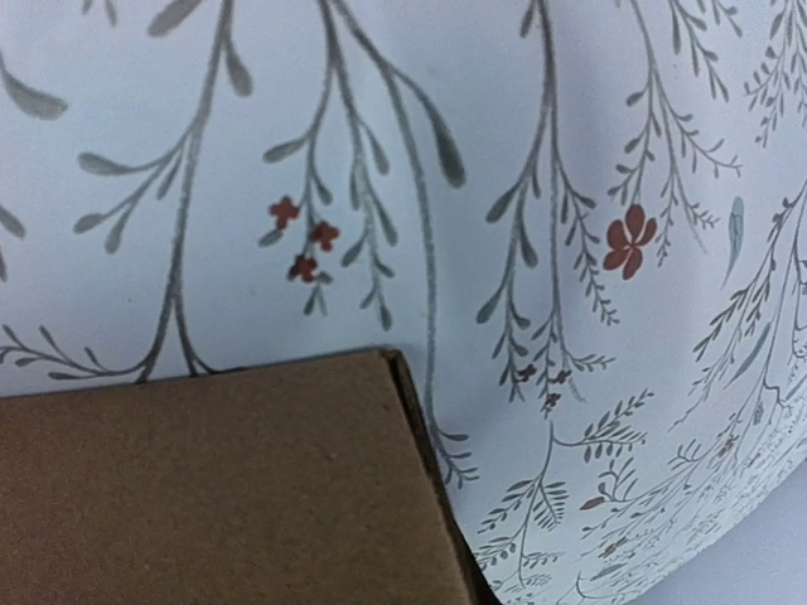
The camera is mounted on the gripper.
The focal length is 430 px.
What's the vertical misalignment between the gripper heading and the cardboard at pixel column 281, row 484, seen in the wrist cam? 4.0cm up.
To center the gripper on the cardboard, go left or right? Left.
